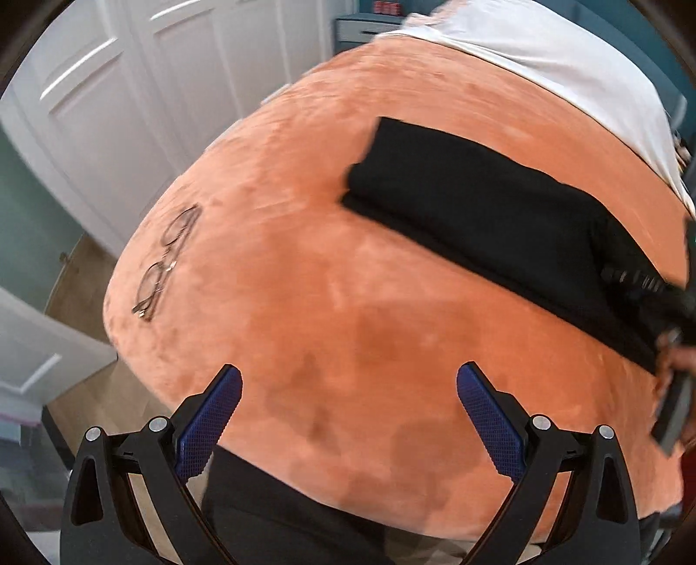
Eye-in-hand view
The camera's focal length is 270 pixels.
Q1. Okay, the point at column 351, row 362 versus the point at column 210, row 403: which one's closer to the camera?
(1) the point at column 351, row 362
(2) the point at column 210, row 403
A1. 2

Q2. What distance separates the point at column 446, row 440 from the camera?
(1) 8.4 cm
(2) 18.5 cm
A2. 2

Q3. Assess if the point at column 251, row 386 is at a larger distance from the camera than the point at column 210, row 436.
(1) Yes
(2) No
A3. 1

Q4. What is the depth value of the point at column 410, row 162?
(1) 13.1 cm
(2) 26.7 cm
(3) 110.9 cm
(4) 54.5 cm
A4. 2

